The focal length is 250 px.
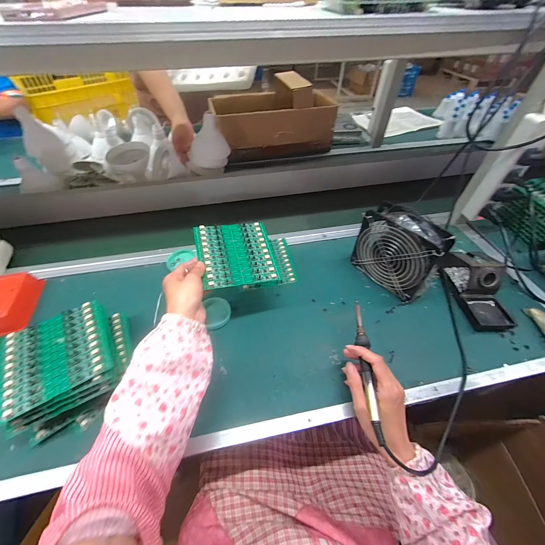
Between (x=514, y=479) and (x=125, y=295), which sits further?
(x=514, y=479)

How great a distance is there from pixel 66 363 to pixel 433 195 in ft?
2.571

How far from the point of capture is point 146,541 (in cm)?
23.6

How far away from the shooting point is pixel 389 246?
18.59 inches

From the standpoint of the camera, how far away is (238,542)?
0.383 meters

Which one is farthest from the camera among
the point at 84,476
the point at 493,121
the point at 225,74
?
the point at 225,74

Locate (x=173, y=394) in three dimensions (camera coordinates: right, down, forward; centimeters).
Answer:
(-11.1, 13.7, 28.1)

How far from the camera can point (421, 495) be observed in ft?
0.971

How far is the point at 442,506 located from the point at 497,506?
2.864 feet

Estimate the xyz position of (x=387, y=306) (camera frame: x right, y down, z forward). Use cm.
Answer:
(23.3, 7.0, 50.6)

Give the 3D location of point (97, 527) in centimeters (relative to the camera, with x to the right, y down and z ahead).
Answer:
(-15.0, 21.8, 21.4)

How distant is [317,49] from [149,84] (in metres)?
0.517

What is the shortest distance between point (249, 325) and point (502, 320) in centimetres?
47.5

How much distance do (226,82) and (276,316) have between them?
89.1cm

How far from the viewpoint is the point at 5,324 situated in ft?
1.514

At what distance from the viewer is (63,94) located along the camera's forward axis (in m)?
1.219

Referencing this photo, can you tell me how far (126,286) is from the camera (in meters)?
0.558

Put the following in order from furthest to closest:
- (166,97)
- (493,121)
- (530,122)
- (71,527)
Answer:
(166,97)
(493,121)
(530,122)
(71,527)

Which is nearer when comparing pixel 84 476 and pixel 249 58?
pixel 84 476

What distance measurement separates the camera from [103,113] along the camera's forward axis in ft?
3.257

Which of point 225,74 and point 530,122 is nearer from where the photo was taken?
point 530,122

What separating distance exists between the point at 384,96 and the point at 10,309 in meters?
1.163

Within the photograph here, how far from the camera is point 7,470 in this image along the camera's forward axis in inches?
13.59
